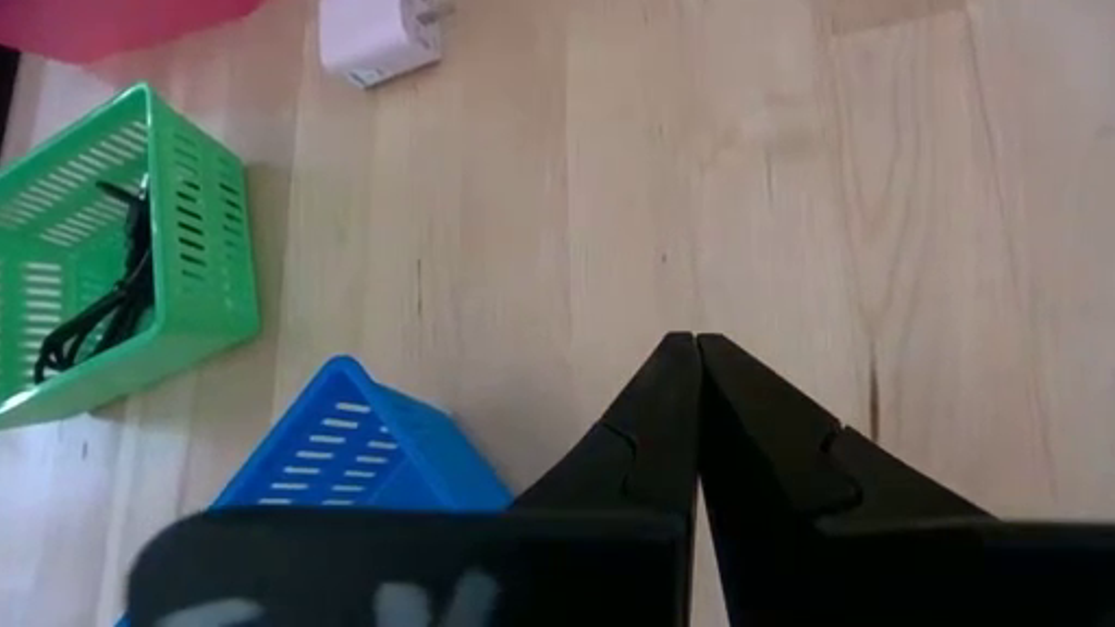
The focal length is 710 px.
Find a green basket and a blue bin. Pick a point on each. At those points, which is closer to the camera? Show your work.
Green basket: at (22, 238), depth: about 34.6 cm
Blue bin: at (362, 449), depth: about 24.2 cm
Compare the depths: 24.2 < 34.6
Closer: blue bin
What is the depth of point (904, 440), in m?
0.20
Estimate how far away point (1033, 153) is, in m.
0.20
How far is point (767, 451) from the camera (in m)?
0.07
